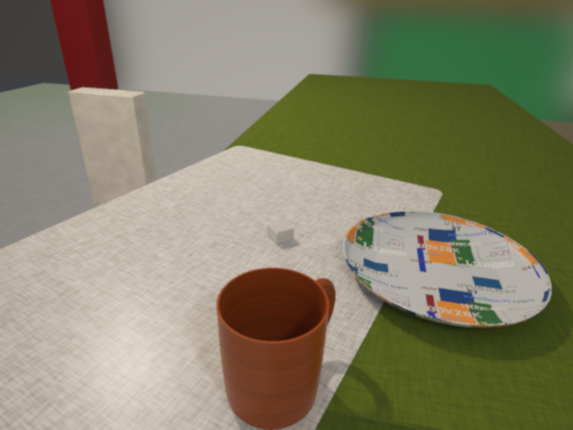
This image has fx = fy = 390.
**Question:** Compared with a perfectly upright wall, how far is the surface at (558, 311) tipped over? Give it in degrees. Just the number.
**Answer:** 90

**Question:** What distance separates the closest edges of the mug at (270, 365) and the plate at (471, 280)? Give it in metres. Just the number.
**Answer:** 0.06

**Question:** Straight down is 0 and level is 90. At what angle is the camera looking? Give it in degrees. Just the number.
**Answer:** 62

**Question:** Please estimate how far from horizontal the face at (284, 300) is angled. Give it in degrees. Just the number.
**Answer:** 89

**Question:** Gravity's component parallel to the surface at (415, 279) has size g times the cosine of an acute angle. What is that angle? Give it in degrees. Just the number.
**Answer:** 90

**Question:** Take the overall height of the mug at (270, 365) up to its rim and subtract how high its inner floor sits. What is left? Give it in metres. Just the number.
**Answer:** 0.08

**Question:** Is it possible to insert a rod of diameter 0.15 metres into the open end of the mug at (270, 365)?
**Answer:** no

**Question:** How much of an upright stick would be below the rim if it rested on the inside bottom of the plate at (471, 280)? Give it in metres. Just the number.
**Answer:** 0.02

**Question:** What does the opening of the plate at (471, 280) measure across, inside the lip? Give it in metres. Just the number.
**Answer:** 0.21

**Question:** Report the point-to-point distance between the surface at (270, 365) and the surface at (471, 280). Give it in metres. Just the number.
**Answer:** 0.28

